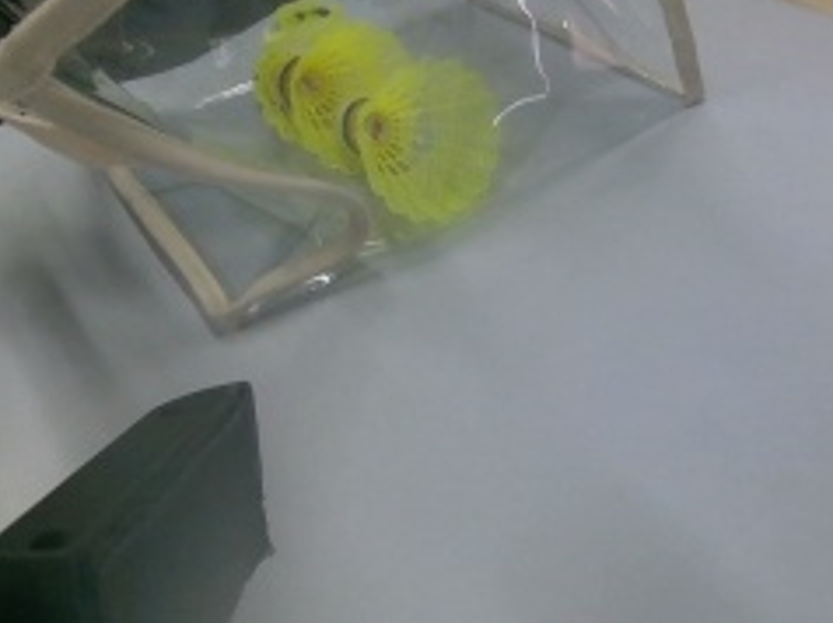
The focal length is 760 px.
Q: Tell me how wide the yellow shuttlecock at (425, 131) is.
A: 6.2 cm
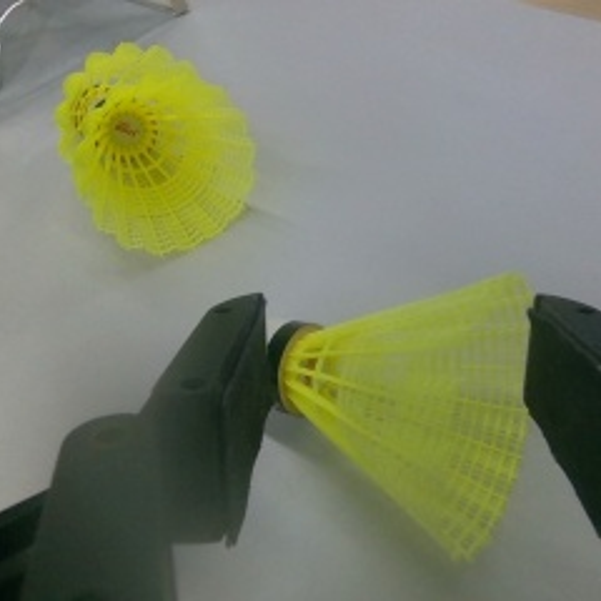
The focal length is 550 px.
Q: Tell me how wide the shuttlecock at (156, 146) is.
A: 6.2 cm
